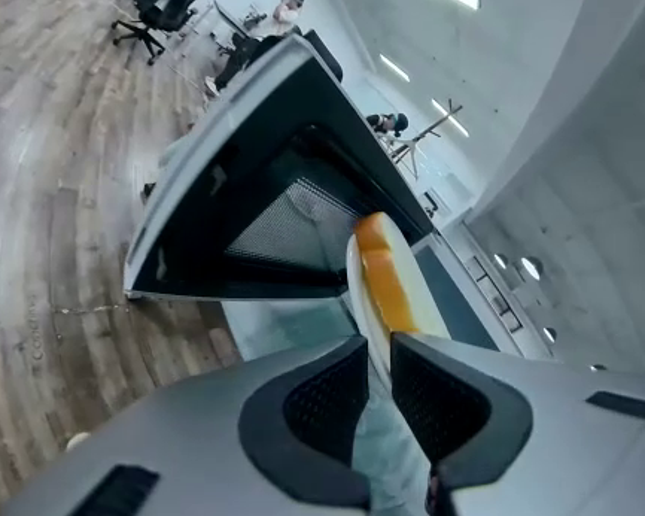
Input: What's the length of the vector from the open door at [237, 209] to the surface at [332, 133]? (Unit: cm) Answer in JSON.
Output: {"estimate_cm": 9.2}
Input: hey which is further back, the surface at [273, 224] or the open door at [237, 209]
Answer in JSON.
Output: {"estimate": "surface at [273, 224]"}
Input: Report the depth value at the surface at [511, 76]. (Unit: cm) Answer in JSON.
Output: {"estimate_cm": 176.1}
